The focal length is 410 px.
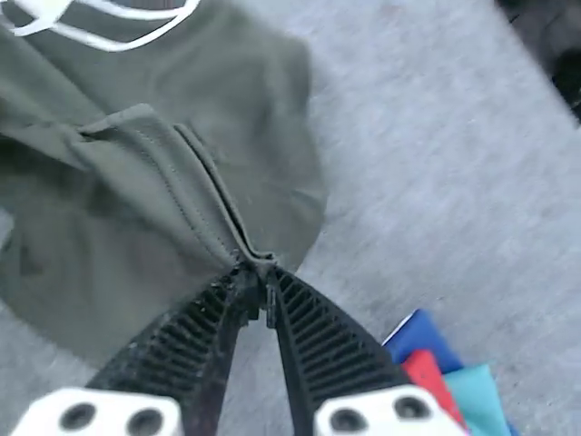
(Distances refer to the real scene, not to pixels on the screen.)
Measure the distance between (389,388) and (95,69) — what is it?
23.5 centimetres

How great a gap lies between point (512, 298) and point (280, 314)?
0.827 ft

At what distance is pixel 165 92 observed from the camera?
248 millimetres

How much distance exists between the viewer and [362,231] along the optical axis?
285 millimetres

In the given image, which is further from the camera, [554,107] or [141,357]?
[554,107]

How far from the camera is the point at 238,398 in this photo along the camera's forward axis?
0.271 meters

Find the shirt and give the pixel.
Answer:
[137,182]

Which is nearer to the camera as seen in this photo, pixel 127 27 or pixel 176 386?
pixel 176 386

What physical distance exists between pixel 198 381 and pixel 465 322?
0.259 meters

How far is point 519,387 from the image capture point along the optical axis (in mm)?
300

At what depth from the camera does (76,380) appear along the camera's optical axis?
241 millimetres

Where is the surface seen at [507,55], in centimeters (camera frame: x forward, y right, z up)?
(30.4, 16.2, 11.7)

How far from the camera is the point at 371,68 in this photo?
28.8 centimetres

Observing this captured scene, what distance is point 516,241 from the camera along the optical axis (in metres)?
0.303

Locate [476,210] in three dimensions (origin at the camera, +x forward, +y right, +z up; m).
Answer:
(0.298, 0.137, 0.004)

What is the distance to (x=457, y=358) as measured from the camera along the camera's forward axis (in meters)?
0.267

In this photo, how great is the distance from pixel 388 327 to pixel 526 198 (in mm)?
140

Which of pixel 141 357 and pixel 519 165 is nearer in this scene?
pixel 141 357
